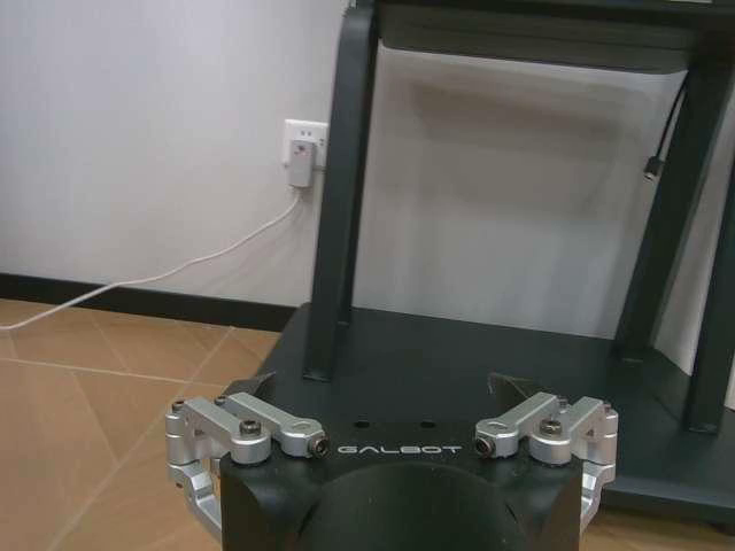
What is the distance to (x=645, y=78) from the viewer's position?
0.763 m

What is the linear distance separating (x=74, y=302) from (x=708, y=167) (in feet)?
3.749

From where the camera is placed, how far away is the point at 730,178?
21.66 inches

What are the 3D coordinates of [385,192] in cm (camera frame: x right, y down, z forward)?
(4.3, -16.4, 85.1)

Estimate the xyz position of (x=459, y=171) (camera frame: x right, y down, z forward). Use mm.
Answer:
(181, -198, 831)

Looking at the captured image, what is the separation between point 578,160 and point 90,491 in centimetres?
89.3

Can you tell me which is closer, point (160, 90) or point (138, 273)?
point (160, 90)

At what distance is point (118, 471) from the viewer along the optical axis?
534mm

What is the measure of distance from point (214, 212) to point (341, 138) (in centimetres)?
40.8

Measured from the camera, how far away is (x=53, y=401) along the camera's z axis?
644 mm

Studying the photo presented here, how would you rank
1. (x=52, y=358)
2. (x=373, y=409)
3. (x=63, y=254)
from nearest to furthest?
(x=373, y=409)
(x=52, y=358)
(x=63, y=254)

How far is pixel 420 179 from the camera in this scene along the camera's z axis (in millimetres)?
840

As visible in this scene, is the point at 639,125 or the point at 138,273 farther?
the point at 138,273

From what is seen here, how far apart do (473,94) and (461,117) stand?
1.71 inches

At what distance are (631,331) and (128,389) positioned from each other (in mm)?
829

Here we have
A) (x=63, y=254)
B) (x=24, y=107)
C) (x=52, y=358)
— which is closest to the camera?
(x=52, y=358)

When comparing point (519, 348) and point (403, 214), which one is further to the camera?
point (403, 214)

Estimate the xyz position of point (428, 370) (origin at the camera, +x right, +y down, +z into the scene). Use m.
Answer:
(0.101, 0.140, 0.679)

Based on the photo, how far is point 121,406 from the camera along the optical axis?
650 mm

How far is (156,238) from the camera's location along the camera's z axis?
35.59 inches

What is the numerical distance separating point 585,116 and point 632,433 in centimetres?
53.6

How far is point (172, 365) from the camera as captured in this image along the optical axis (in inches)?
30.46

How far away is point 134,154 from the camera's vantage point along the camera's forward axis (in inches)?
33.69
